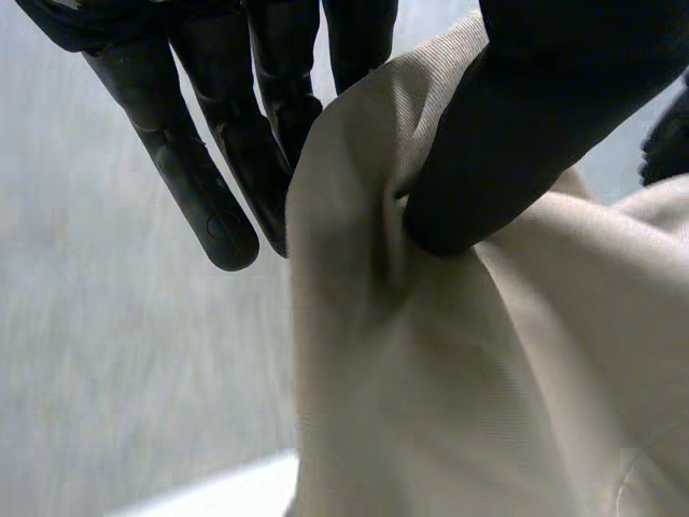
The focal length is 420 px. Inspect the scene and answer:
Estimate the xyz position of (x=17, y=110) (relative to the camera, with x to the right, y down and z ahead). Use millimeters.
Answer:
(-441, -204, 564)

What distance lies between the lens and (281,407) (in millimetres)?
676

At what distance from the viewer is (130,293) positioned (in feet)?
1.978

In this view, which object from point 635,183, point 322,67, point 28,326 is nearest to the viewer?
point 28,326

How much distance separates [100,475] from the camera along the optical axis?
0.575 metres

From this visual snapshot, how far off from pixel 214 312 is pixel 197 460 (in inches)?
8.62

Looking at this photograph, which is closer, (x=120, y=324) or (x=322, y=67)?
(x=120, y=324)

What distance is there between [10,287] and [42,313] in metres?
0.051

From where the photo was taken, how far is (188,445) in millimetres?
620

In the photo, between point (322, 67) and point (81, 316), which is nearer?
point (81, 316)

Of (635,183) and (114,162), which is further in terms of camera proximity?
(635,183)

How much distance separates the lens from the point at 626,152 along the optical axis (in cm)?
103.5

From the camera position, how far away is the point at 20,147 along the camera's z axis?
1.846ft

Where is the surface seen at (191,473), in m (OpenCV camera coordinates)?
(-0.228, 0.311, 0.618)

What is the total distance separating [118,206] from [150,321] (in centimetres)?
17.2

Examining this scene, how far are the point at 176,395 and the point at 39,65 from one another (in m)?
0.500

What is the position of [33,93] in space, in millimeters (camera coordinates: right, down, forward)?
(-426, -231, 572)

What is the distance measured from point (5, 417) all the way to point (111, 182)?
0.336 metres

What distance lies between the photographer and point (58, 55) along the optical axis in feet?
1.922

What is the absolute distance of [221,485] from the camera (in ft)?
2.076

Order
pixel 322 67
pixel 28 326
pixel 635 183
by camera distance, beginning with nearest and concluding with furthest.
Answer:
pixel 28 326, pixel 322 67, pixel 635 183

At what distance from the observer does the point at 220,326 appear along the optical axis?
0.647 metres

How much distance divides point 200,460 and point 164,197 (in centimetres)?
39.5
